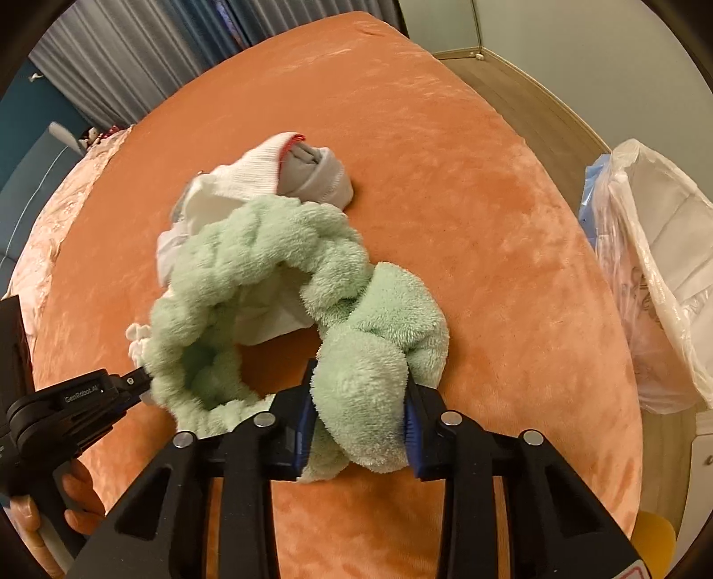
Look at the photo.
[request] depth of the green towel near x=356, y=364
Round it. Say it as you would aloud.
[reply] four inches
[request] Determine the distance from the point at x=227, y=355 to the green towel near x=356, y=364. Round it. Say it as you would aloud.
[reply] four inches
[request] the depth at the point at x=292, y=446? Round it. Say it as you would aloud.
[reply] three inches
[request] From the camera's point of view, is the point at x=227, y=355 or the point at x=328, y=66 farther away?
[reply] the point at x=328, y=66
[request] What is the distance between the camera and the point at x=306, y=218? Round it. Say it as you would aloud.
[reply] five inches
[request] What's the camera's distance to the point at x=436, y=121? Round it. Say it as you would aloud.
[reply] nine inches
[request] I need to know if the point at x=458, y=456 is closer than 5 inches to the camera.
[reply] yes
[request] Let me know whether the point at x=399, y=242 is farther from the camera than 3 inches.
[reply] yes
